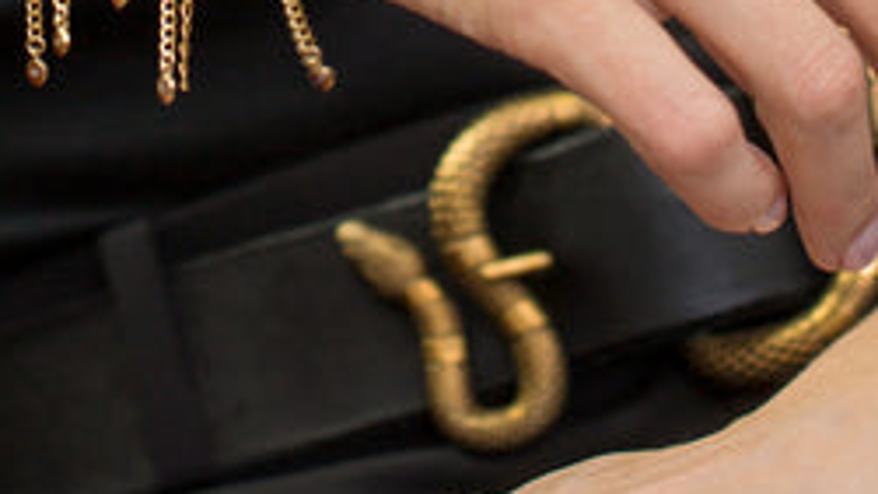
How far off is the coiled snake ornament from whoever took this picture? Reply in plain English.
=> Relative to the camera, the coiled snake ornament sits at a depth of 62.8 centimetres.
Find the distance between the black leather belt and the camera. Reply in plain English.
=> The camera sees the black leather belt at a depth of 63.4 centimetres.
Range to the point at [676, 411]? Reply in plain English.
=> The camera is separated from the point at [676, 411] by 65.2 centimetres.
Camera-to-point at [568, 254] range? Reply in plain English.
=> From the look of it, the point at [568, 254] is 63.4 centimetres from the camera.
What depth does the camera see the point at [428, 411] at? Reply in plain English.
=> The point at [428, 411] lies at roughly 63.9 centimetres from the camera.
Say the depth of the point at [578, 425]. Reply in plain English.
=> In camera coordinates, the point at [578, 425] has a depth of 64.6 centimetres.
